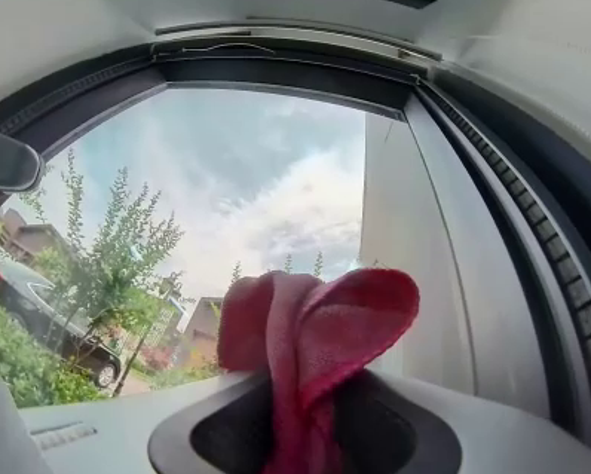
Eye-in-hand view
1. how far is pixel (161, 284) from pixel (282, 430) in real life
327.5 cm.
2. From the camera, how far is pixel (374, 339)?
7.8 cm.
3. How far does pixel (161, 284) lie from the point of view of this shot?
275.7 cm.
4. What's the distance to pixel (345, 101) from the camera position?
50.7 cm.
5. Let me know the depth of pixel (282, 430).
7.3 cm.
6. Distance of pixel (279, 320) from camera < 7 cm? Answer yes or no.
No.
